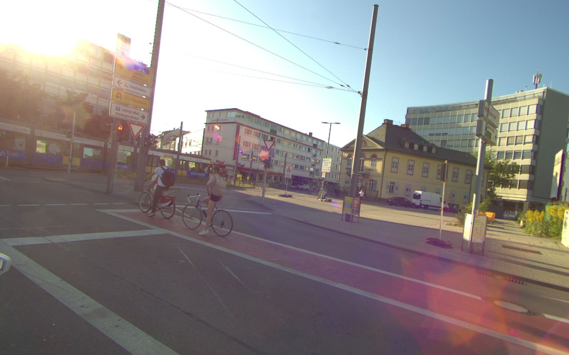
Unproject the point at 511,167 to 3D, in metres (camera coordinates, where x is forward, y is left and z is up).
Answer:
(59.10, -45.70, 3.45)

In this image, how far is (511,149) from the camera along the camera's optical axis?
6708cm

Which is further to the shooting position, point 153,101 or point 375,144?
point 375,144

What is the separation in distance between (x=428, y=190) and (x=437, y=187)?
230 centimetres

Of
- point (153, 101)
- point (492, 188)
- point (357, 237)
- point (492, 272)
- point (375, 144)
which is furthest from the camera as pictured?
point (492, 188)

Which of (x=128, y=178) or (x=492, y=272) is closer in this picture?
(x=492, y=272)

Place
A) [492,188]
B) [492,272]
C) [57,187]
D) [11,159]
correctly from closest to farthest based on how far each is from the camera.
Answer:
[492,272]
[57,187]
[11,159]
[492,188]

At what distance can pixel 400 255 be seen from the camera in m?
8.64

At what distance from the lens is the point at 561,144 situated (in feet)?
217

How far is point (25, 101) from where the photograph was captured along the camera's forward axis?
121ft

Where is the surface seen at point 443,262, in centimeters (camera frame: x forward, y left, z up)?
(858, -463, -217)

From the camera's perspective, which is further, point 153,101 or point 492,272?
point 153,101

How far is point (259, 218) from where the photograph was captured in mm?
12585

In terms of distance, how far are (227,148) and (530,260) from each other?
61162 millimetres

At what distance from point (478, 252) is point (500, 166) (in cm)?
6240

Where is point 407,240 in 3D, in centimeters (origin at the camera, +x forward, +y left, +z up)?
(1098, -455, -201)

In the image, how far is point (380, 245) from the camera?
996 centimetres

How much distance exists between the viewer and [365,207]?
32.0 meters

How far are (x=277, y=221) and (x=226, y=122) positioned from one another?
5767 cm

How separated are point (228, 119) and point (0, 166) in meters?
48.3

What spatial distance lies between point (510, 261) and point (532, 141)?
72210 millimetres

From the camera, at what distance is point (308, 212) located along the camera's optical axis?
18.2 metres

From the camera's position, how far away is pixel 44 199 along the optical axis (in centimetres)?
973
